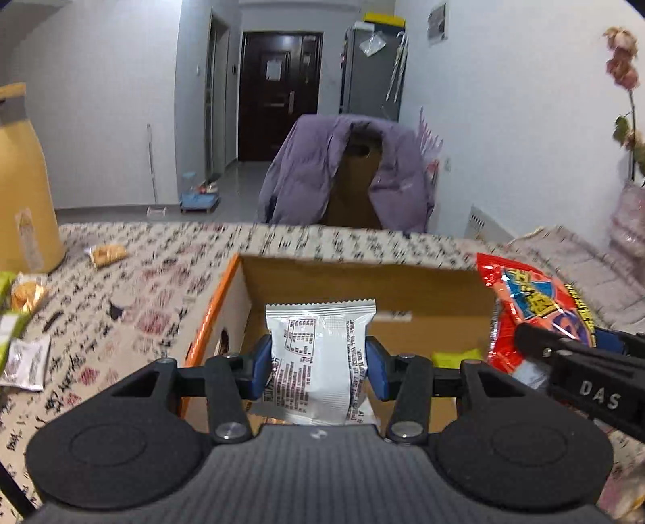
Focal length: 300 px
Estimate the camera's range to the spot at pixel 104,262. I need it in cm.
37.0 cm

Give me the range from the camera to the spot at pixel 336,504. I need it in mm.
38 mm

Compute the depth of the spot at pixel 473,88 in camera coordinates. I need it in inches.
50.1 in

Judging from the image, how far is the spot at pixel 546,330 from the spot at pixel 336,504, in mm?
158 mm

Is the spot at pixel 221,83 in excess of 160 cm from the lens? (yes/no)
Yes

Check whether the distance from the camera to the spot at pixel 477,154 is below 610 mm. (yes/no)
No

